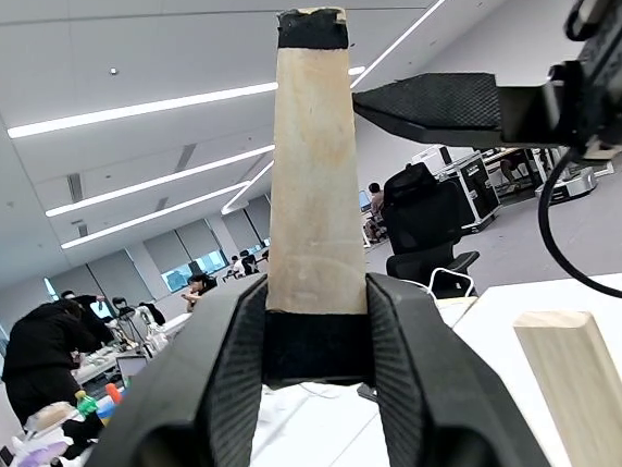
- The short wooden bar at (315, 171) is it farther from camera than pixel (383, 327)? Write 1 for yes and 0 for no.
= 1
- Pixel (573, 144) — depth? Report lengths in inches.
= 6.2
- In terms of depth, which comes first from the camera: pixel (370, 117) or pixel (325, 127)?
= pixel (325, 127)
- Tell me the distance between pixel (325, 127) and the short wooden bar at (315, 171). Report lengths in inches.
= 0.6
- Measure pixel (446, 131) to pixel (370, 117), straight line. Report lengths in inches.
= 1.4
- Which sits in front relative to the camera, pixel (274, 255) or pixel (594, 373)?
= pixel (274, 255)
